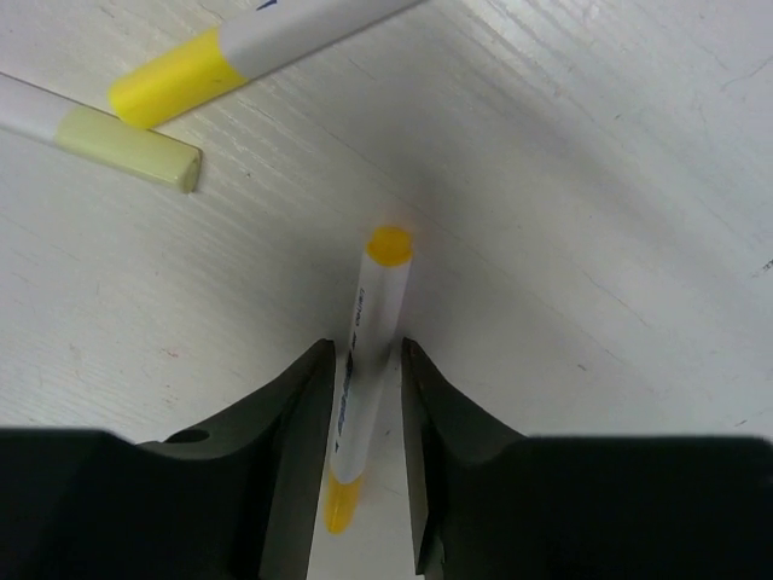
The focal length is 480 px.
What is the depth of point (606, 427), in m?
0.16
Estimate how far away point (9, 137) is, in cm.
12.1
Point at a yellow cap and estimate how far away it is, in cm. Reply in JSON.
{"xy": [195, 73], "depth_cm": 10.5}
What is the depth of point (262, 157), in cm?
12.0
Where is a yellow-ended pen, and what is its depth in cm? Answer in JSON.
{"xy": [388, 256], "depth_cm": 12.5}
